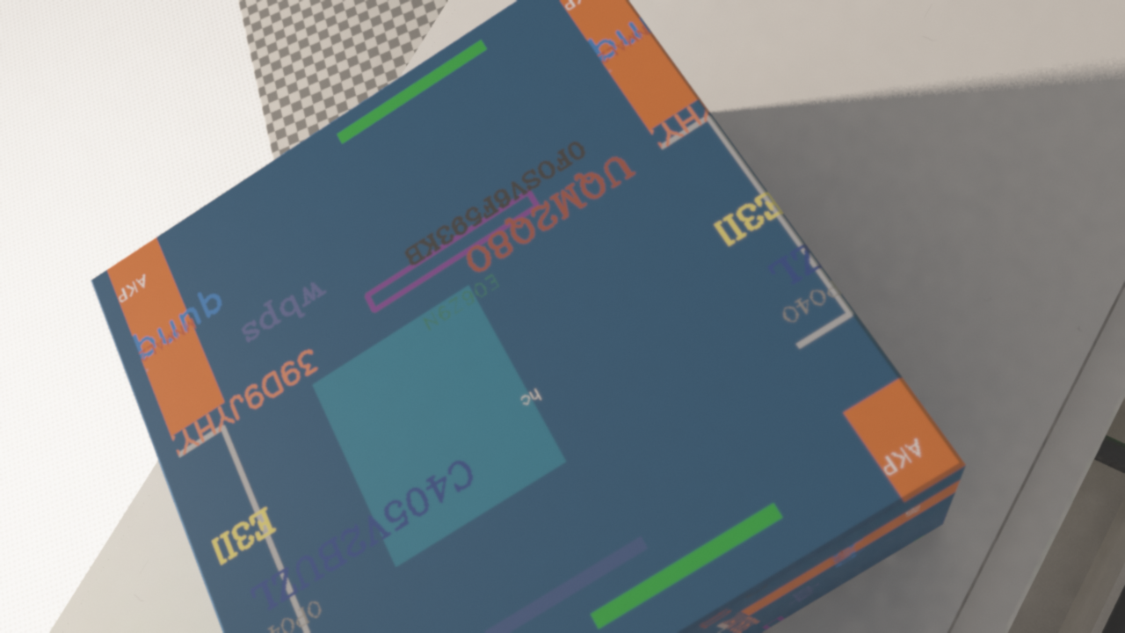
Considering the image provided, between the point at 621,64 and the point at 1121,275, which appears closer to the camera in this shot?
the point at 621,64

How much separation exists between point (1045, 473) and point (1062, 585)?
0.238 meters

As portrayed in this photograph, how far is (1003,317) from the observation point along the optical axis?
0.879 feet

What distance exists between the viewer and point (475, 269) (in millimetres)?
222

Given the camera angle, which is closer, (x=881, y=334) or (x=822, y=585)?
(x=822, y=585)

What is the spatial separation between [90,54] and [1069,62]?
2.003 m

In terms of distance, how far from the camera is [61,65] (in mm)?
1990

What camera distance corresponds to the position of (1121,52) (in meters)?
0.280

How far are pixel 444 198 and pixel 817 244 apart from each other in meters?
0.108

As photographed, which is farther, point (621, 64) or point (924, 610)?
point (924, 610)

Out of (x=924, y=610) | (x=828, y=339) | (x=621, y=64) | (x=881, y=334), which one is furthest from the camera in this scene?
(x=881, y=334)

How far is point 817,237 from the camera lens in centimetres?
28.7

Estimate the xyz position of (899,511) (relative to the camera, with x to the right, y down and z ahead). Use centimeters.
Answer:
(6.0, 3.5, 19.4)

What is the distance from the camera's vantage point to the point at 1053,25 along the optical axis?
0.944 feet

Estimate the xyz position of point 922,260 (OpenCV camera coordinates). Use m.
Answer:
(0.091, -0.014, 0.278)

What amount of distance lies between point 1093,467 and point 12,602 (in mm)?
1646

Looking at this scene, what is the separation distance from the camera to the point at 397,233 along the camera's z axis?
230 millimetres

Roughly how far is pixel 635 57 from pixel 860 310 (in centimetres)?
9.5

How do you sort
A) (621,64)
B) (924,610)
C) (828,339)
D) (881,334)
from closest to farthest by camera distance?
1. (828,339)
2. (621,64)
3. (924,610)
4. (881,334)

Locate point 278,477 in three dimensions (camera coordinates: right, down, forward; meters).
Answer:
(-0.057, 0.032, 0.220)

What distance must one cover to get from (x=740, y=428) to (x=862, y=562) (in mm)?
62

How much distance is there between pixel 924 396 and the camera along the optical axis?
26.7 cm

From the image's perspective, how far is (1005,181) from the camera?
27.8 centimetres
